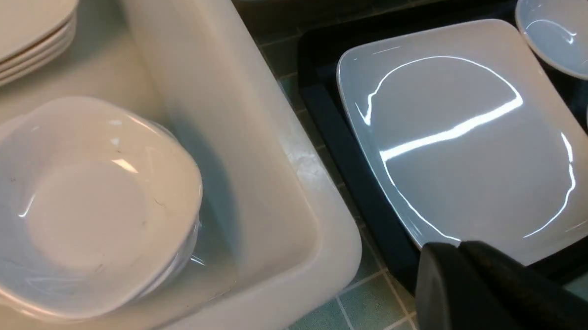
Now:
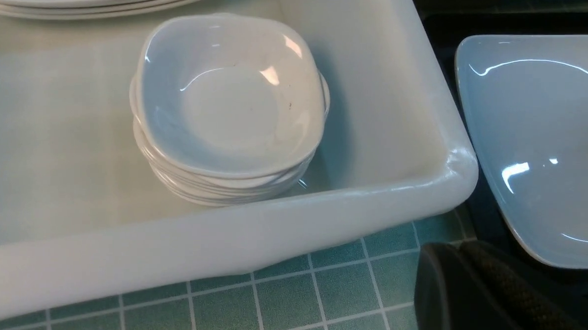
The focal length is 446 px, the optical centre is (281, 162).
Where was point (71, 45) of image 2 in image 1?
out of view
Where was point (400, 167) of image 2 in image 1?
[284, 240]
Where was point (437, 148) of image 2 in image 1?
[313, 226]
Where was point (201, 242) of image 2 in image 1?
out of view
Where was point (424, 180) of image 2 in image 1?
[302, 272]
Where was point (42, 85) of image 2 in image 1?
out of view
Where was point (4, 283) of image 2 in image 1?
out of view
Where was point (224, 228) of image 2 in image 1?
out of view
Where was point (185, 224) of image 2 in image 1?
out of view
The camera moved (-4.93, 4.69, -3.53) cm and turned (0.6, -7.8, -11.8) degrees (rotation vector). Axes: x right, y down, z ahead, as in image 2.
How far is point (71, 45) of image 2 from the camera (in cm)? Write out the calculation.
In image 1: out of view, so can't triangulate
Depth ~ 38.9 cm
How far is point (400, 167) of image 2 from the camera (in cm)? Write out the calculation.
In image 1: (284, 240)
Lens distortion: small
Corrected for the turn = (284, 240) rotated by (-0.6, 7.8, 11.8) degrees = (328, 251)
Parallax in y = 251 - 167 = 84 px
Pixels from centre = 251 - 162 = 89 px
Depth = (focal length * move down - pixels from centre * move ahead) / parallax = (446 * 4.69 - 89 * (-3.53)) / 84 = (2091.74 - (-314.17)) / 84 = 2405.91 / 84 = 28.6 cm
